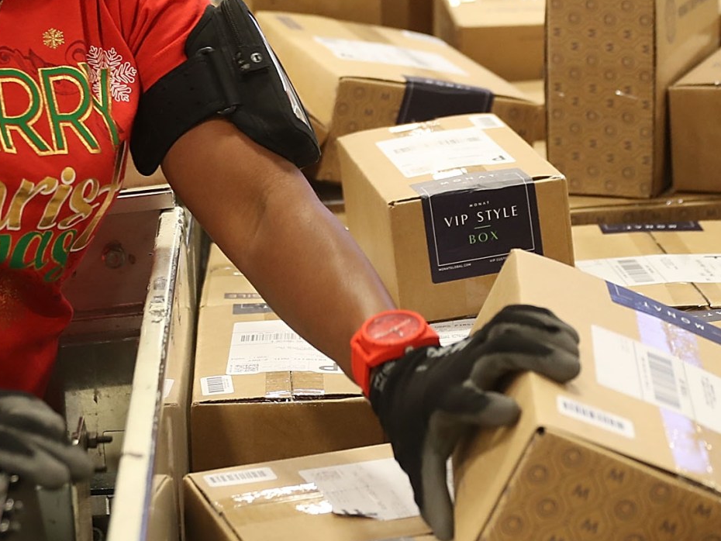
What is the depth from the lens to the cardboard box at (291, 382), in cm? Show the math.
Edge pixels: (217, 250), (217, 468)
True size across the view ≈ 27.1 cm
Size in pixels = 468 - 250 = 218 px
Focal length ≈ 1540 px
Distance from the camera = focal length * true size / size in pixels = 1540 * 27.1 / 218 = 191.4 cm
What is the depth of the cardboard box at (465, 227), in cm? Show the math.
Edge pixels: (345, 217), (570, 217)
True size across the view ≈ 31.3 cm
Size in pixels = 570 - 345 = 225 px
Distance from the camera = focal length * true size / size in pixels = 1540 * 31.3 / 225 = 214.2 cm
